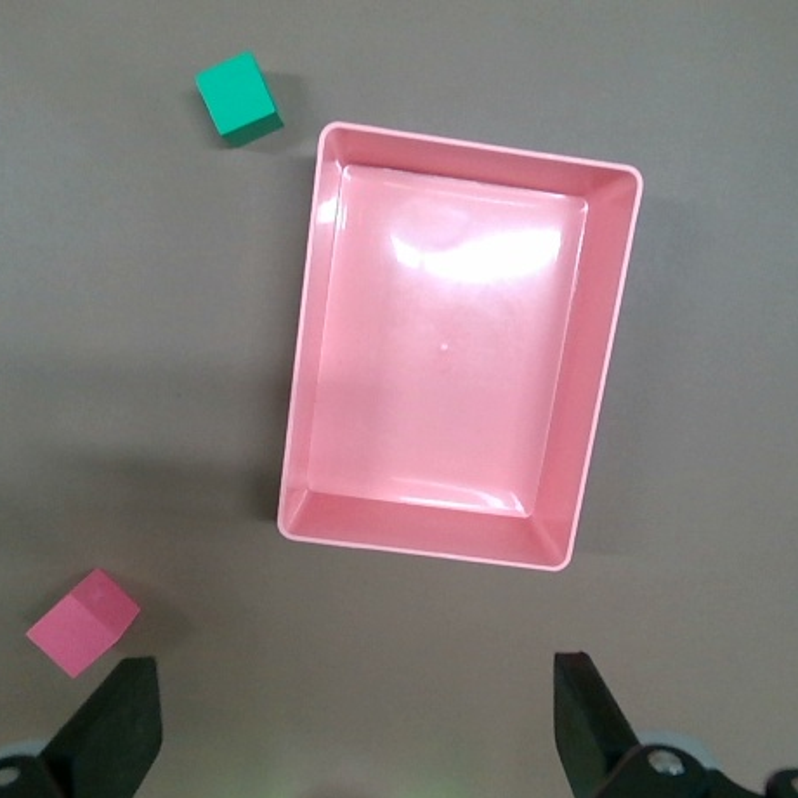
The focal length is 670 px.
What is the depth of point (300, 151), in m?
0.578
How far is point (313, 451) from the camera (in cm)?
63.1
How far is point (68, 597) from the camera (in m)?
0.600
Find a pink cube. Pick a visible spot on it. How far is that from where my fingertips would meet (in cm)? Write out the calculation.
Where the fingertips would meet: pixel (357, 663), depth ≈ 16.4 cm
Pink cube: pixel (87, 623), depth ≈ 59.9 cm
Forward = object depth - fingertip depth = 59.9 - 16.4 = 43.5 cm
Right of the fingertips ≈ -27.1 cm
Down from the fingertips ≈ 12.4 cm
Total distance = √(forward² + right² + down²) = √(43.5² + (-27.1)² + 12.4²) = 52.7 cm
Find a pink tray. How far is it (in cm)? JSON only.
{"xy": [464, 269], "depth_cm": 59.8}
